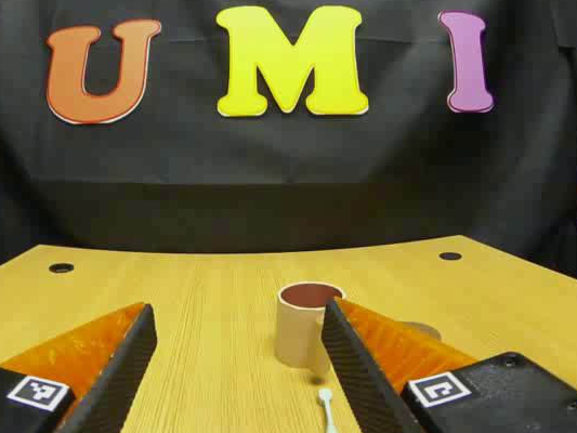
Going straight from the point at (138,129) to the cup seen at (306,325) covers 56.0cm.
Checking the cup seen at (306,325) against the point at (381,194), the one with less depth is the cup seen at (306,325).
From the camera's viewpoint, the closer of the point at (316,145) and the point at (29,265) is the point at (29,265).
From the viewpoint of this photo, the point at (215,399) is 29.1cm away.
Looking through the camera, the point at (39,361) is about 8.1cm away.
